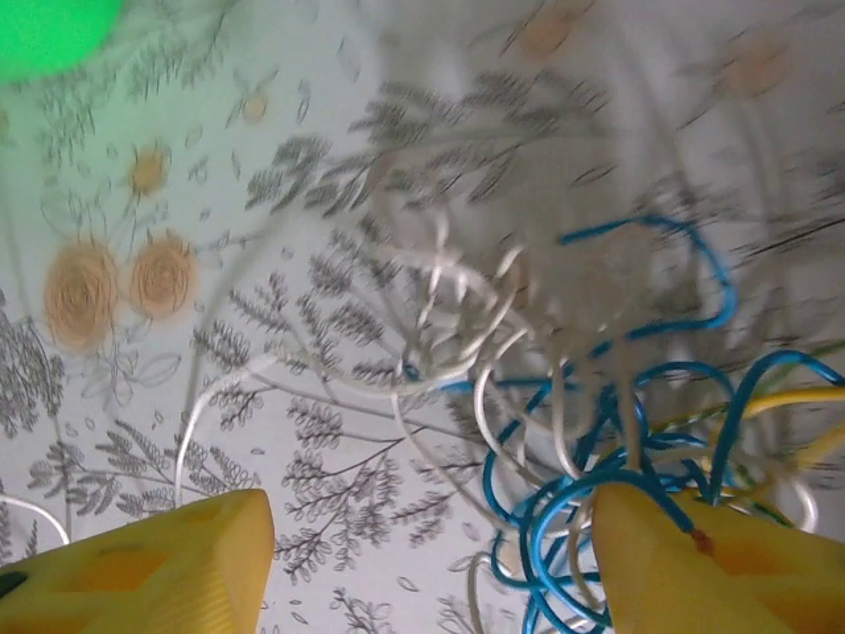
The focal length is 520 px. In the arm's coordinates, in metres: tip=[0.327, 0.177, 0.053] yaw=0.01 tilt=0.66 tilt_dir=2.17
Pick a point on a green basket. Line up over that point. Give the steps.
Green basket: at (48, 36)
Spot straight below the gripper: (491, 472)
Error right in the image ≈ -0.137 m
Error up in the image ≈ 0.136 m
Image right, in the arm's axes = (cos(yaw), sin(yaw)) = (cos(0.01), sin(0.01)) = (1.000, 0.010)
Image up, in the arm's axes = (-sin(yaw), cos(yaw)) = (-0.010, 1.000)
Move = error right × image right + error up × image up = -0.137 × (1.000, 0.010) + 0.136 × (-0.010, 1.000) = (-0.138, 0.135) m
Goal = tip + move = (0.327, 0.177) + (-0.138, 0.135) = (0.189, 0.312) m
Distance to move = √((-0.138)² + 0.135²) = 0.193 m
Already lined up (within 0.02 m)? 0.193 ≥ 0.02, so no
